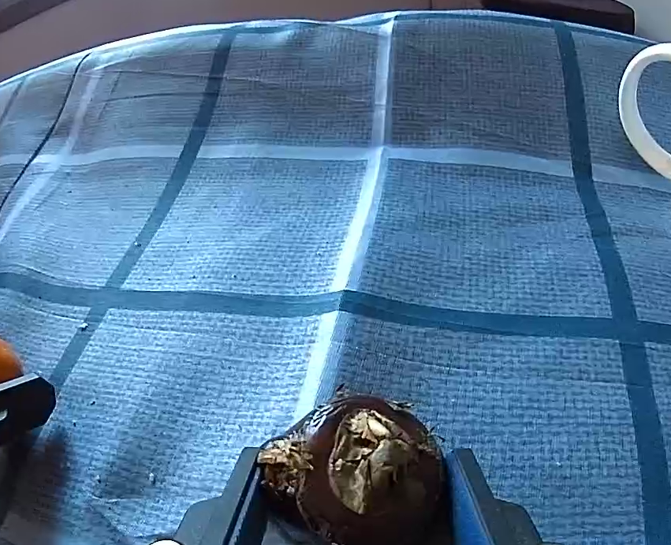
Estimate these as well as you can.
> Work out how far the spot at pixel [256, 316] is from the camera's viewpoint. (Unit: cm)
~17.0 cm
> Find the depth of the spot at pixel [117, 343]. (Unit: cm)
~17.2 cm
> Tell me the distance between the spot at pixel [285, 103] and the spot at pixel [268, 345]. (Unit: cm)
~15.9 cm
